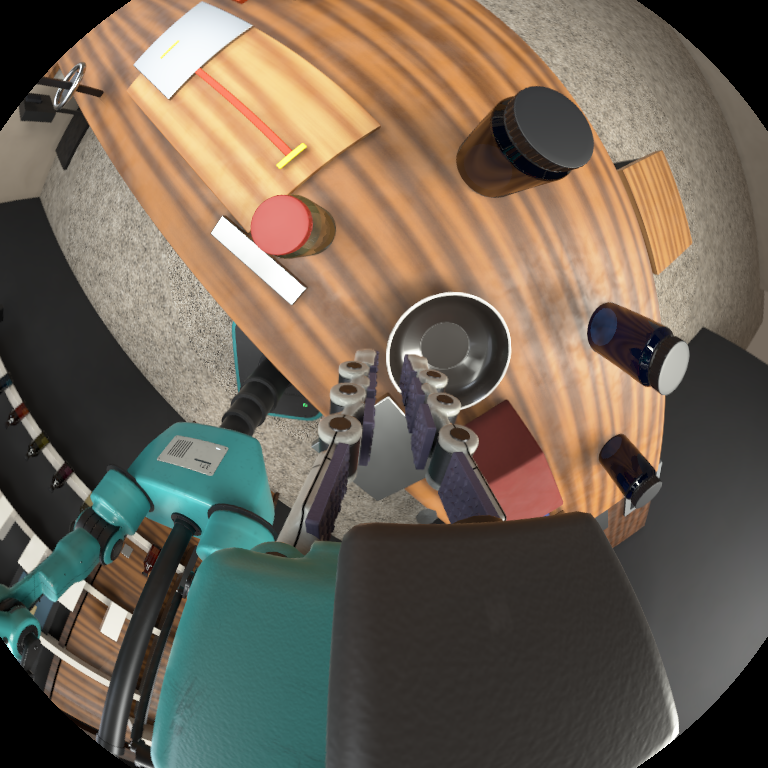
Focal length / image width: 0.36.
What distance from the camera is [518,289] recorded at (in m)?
0.372

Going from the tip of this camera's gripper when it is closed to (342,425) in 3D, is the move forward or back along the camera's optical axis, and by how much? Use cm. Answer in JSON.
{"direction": "back", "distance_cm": 5.8}

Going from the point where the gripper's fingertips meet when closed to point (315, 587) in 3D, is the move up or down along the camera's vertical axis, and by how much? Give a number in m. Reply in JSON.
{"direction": "down", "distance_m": 0.031}

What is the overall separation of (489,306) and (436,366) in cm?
12.9

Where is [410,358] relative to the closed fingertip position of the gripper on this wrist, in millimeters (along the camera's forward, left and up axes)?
(4, -11, 14)

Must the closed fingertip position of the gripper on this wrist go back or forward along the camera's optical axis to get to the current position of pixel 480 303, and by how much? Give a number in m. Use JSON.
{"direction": "forward", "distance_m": 0.192}

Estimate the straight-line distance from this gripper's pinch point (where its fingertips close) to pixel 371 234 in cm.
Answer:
27.8

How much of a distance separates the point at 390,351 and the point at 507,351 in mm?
169

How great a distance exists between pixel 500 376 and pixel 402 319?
17.1cm

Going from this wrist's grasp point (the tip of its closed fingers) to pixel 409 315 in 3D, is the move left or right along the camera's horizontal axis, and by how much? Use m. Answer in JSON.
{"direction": "right", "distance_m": 0.030}

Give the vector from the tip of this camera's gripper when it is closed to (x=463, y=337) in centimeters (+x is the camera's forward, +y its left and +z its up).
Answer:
(25.3, -11.7, 7.0)

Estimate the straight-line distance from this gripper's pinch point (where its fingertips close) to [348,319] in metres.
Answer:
0.270

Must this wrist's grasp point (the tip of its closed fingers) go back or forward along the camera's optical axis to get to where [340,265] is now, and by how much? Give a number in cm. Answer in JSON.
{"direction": "forward", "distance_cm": 20.9}

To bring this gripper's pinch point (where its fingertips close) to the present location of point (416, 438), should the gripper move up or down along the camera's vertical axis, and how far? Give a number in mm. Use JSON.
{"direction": "down", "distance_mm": 23}

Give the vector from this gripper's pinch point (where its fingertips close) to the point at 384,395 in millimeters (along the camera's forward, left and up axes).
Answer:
(302, 3, -19)

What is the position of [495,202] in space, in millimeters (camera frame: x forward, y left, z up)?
(311, -158, 257)

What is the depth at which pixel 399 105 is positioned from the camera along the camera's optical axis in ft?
0.797

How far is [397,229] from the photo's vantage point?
1.102ft

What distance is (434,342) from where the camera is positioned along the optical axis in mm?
407

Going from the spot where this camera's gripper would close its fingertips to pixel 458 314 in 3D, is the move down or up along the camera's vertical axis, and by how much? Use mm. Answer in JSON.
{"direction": "up", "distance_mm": 100}
